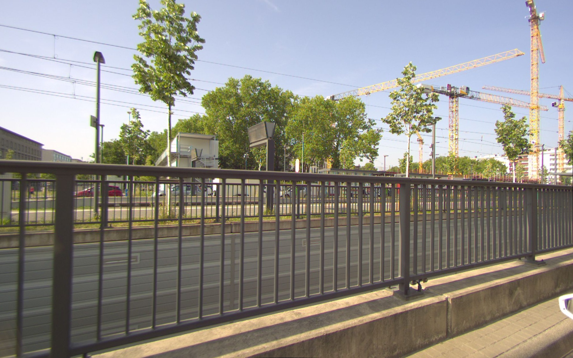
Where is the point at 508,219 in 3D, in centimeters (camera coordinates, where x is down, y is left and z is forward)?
(46, -273, 364)

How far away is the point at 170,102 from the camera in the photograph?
8.15 metres

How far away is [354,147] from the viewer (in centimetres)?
4866

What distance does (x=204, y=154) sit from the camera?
40.9m

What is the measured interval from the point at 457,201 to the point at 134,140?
73.6 ft

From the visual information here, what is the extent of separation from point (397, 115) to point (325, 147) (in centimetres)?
3633

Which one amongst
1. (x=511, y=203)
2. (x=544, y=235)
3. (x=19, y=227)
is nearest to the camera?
(x=511, y=203)

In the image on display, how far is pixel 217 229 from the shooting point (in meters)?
7.46

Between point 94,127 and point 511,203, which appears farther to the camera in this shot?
point 94,127

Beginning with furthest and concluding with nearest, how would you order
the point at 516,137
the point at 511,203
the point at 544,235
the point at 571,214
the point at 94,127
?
the point at 516,137, the point at 94,127, the point at 571,214, the point at 544,235, the point at 511,203

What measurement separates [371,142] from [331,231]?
4580 cm

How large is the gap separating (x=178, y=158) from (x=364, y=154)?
3108 centimetres

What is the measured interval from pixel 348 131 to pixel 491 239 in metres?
48.7

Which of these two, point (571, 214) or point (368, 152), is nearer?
point (571, 214)

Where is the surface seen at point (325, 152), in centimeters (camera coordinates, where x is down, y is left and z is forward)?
(-463, -623, 5005)

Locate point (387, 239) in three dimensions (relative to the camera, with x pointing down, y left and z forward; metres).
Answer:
(2.01, -3.55, 10.57)

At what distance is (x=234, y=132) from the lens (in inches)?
2275

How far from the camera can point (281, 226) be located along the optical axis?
27.6ft

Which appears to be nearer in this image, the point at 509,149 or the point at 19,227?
the point at 19,227

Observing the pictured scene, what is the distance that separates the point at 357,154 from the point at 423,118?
37511 millimetres

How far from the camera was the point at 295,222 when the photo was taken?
28.3ft

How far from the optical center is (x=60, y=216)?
805 centimetres

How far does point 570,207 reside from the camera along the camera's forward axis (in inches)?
184
